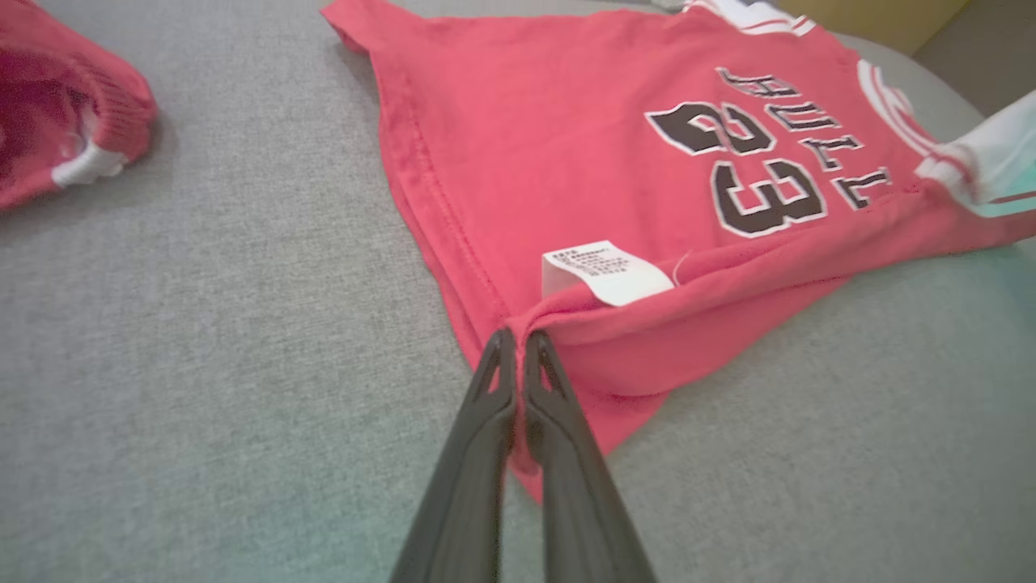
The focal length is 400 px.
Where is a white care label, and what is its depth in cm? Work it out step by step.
Position in the image: (607, 274)
Edge pixels: (542, 265), (670, 281)
Apparent span = √((670 − 542)² + (281 − 265)²) = 129 px
True span ≈ 3.9 cm
Depth = focal length × true span ÷ apparent span = 400 × 3.9 ÷ 129 = 12.1 cm
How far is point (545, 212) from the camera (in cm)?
16.2
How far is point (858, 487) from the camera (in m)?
0.15
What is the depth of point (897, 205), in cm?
20.2
